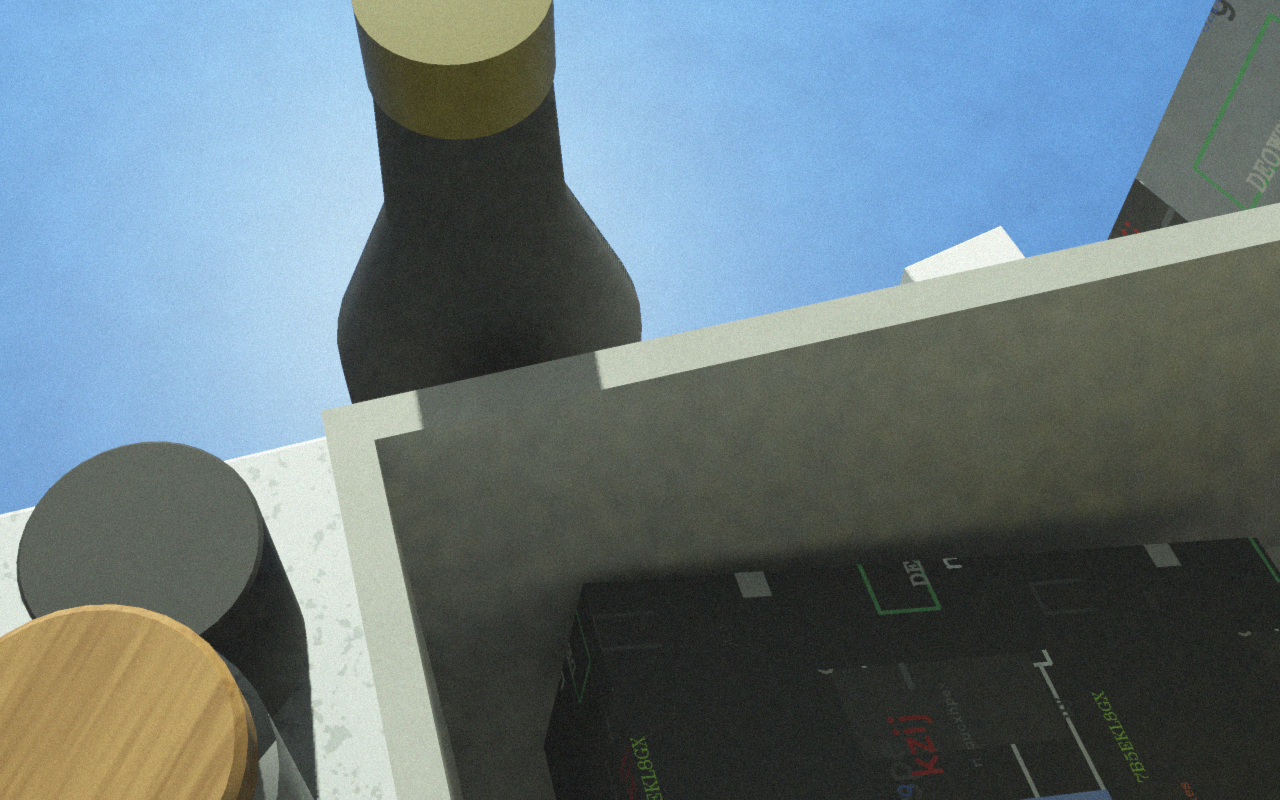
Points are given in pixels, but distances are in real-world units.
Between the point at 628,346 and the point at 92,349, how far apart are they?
124.0 cm

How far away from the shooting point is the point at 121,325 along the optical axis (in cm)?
144.8

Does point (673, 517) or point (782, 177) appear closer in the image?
point (673, 517)

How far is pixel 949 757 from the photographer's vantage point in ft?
1.083

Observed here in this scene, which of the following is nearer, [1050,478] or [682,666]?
[682,666]

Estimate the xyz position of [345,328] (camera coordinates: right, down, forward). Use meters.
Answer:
(-0.056, -0.014, 0.319)

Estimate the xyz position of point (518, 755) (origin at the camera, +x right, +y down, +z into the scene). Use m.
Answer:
(-0.031, 0.090, 0.423)

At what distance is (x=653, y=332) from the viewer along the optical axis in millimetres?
1454

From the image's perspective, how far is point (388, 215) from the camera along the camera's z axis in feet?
0.940

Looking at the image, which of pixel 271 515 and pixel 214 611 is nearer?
pixel 214 611

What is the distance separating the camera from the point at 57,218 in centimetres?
150.3

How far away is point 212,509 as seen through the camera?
386 mm

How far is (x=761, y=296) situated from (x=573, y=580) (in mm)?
1139

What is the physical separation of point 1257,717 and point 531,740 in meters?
0.175

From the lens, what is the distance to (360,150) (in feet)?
5.077

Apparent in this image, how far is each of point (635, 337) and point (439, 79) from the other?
0.304ft

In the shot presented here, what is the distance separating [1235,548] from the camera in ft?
1.284
